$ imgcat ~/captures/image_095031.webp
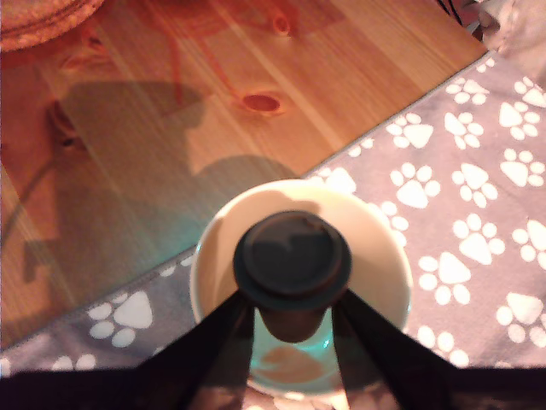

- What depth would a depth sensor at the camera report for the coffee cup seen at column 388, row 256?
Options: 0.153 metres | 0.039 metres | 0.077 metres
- 0.153 metres
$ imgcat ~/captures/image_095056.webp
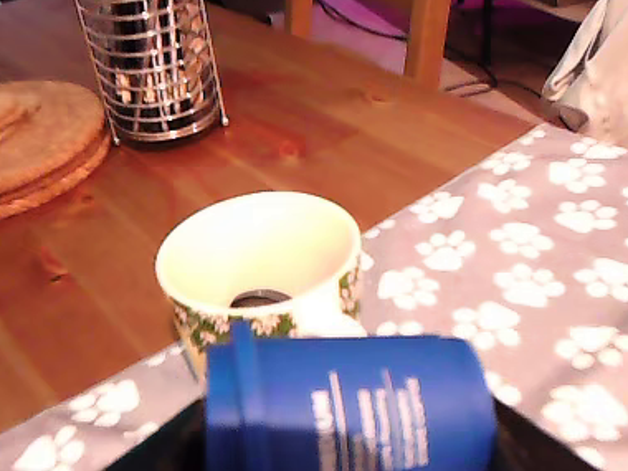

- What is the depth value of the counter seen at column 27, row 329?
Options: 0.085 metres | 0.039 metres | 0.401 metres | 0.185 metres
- 0.401 metres
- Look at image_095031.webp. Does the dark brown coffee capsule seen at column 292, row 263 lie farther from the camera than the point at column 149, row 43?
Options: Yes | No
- No
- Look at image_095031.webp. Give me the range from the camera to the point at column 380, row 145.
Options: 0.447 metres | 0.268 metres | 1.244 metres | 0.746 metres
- 0.268 metres
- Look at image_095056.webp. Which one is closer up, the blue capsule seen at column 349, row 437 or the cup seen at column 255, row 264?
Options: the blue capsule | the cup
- the blue capsule
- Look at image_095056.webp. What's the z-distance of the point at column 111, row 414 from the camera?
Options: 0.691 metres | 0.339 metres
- 0.339 metres
